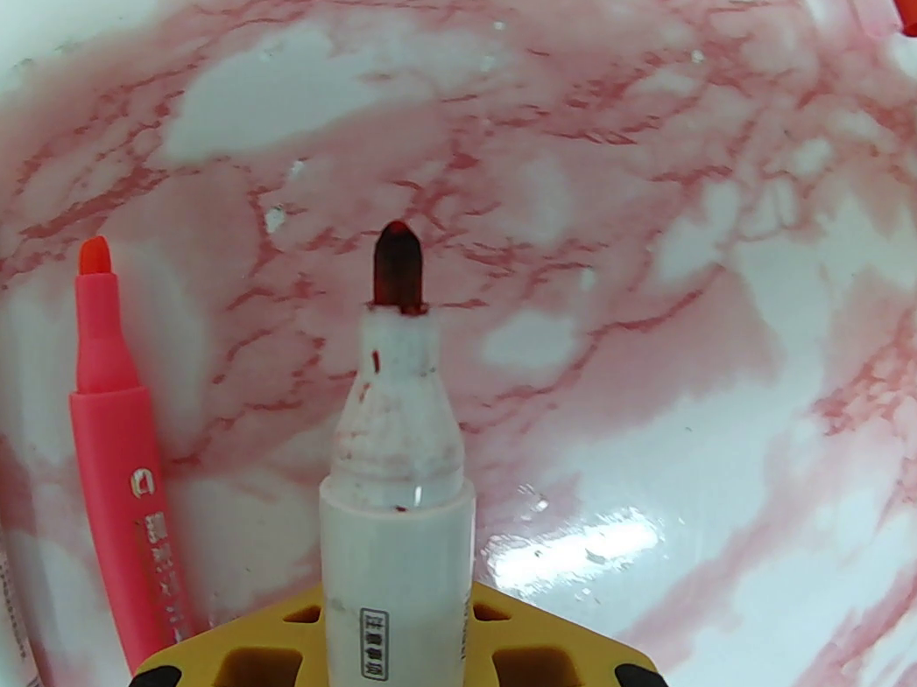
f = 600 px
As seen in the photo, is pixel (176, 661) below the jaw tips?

yes

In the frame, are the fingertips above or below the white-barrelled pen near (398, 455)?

below

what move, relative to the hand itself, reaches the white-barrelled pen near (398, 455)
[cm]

right 0.5, up 4.9, back 2.2

